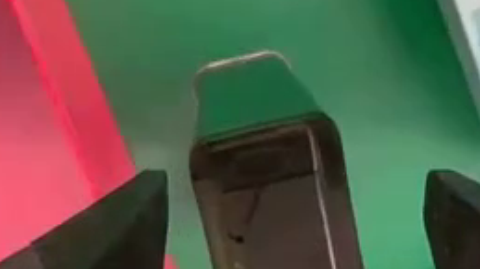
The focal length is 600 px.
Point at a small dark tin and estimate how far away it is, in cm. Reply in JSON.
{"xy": [277, 240], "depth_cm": 11.9}
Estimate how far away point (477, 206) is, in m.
0.09
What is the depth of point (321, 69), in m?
0.20
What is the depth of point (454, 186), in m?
0.10
